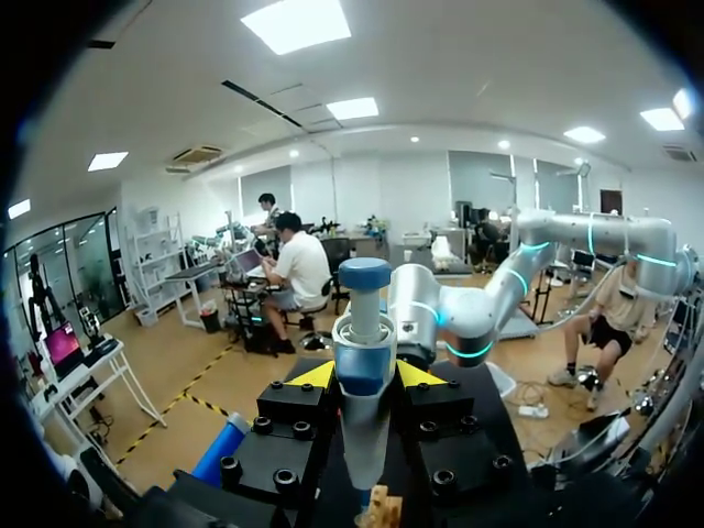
[request] Need depth of point (224, 200) from the camera. Report lengths in centimetres. No need to be exact. Don't use digits.
[reply] five hundred twenty-one centimetres
[request] What is the direct line distance between point (231, 353) and point (213, 146), in centimetres? No need to be exact. Don't use digits.
[reply] three hundred fourteen centimetres
[request] At what distance from the camera does point (475, 108) appear, in centimetres? No need to be exact. Don't use digits.
[reply] two hundred twenty-eight centimetres
